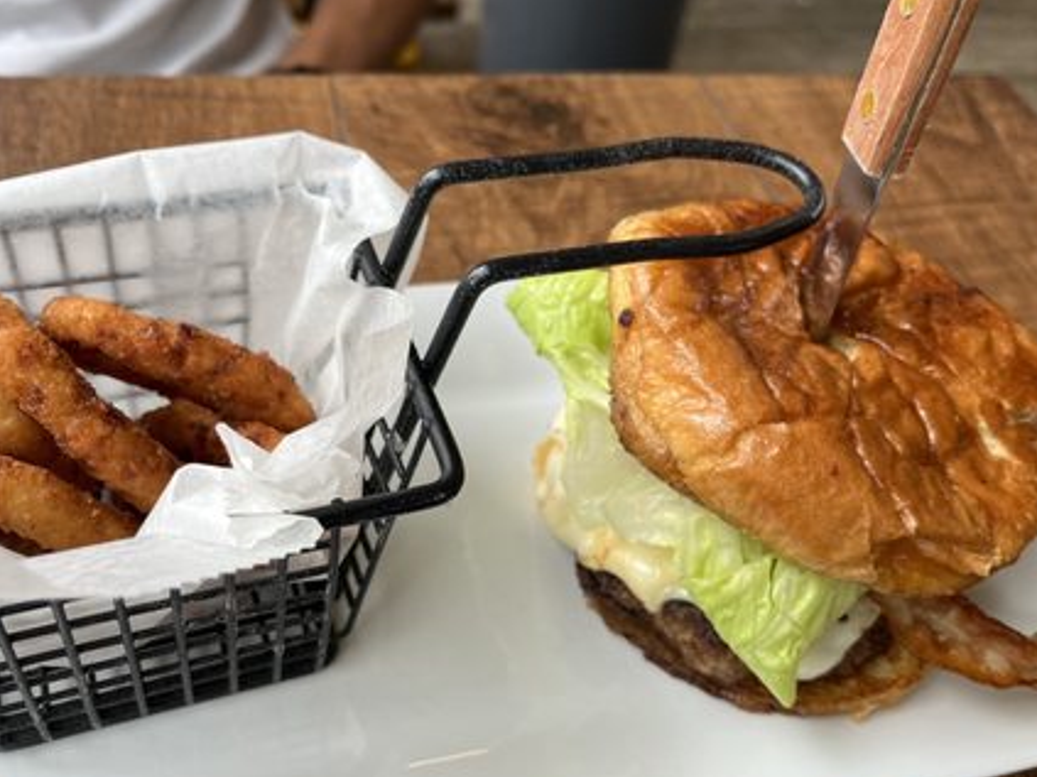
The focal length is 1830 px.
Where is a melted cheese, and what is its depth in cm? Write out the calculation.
Pixel: (660, 562)
Endpoints: (538, 498), (844, 655)
Span in the image = sqrt((844 - 538)^2 + (655 - 498)^2) = 344 px
True span: about 8.0 cm
Distance = focal length * true span / span in the image = 1830 * 8.0 / 344 = 42.6 cm
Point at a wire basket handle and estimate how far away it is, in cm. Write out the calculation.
Pixel: (587, 251)
Endpoints: (361, 265), (812, 172)
Span in the image = sqrt((812 - 361)^2 + (265 - 172)^2) = 460 px
True span: about 9.5 cm
Distance = focal length * true span / span in the image = 1830 * 9.5 / 460 = 37.8 cm
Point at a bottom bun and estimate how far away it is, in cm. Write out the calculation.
Pixel: (731, 677)
Endpoints: (587, 601), (908, 692)
Span in the image = sqrt((908 - 587)^2 + (692 - 601)^2) = 334 px
True span: about 7.7 cm
Distance = focal length * true span / span in the image = 1830 * 7.7 / 334 = 42.2 cm
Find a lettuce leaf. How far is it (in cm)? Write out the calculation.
Pixel: (655, 511)
Endpoints: (513, 290), (797, 677)
Span in the image = sqrt((797 - 513)^2 + (677 - 290)^2) = 480 px
True span: about 11.2 cm
Distance = focal length * true span / span in the image = 1830 * 11.2 / 480 = 42.7 cm
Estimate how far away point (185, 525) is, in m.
0.347
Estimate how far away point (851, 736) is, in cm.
41.3
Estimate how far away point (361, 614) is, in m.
0.421
